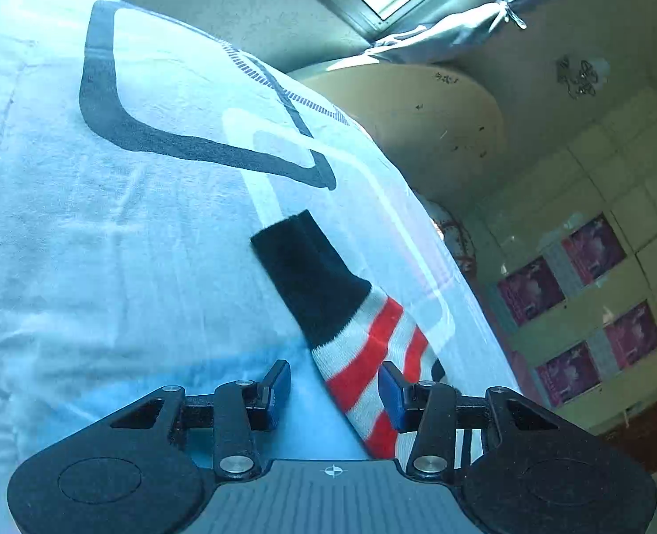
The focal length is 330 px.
So is the point at <504, 238> further from the camera than 1m, would you say? True or false? Answer: true
Order the point at <555, 401> and the point at <487, 169> by distance to the camera: which is closest? Answer: point at <487, 169>
What's the depth to the point at <312, 70> (metres)? No need to be exact. Leave out the unit. Answer: 0.7
Between the point at <569, 353> and the point at <279, 471>, which is nearer the lens? Answer: point at <279, 471>
Taking 1m as the threshold, is the point at <575, 261> beyond it from the camera? True or false? Answer: true
Straight-line distance, the point at <487, 169> to the point at <555, 401> (metres)? No need to be exact. Leave out the unit. Answer: 1.9
What is the true 3D distance from the point at <312, 70> to the point at <575, 261> (metres)? No need to be exact. Leave out the unit. Answer: 2.3
